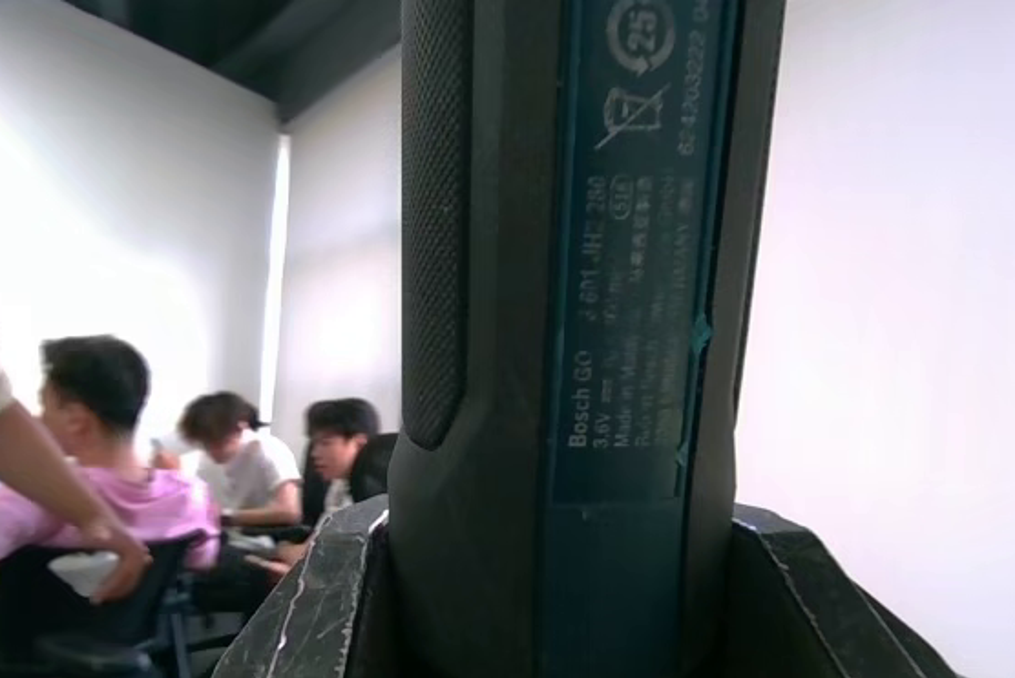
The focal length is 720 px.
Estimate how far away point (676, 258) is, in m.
0.062
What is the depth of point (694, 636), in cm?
7.5
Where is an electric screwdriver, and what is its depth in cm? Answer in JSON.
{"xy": [585, 137], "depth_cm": 5.9}
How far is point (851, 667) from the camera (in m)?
0.060
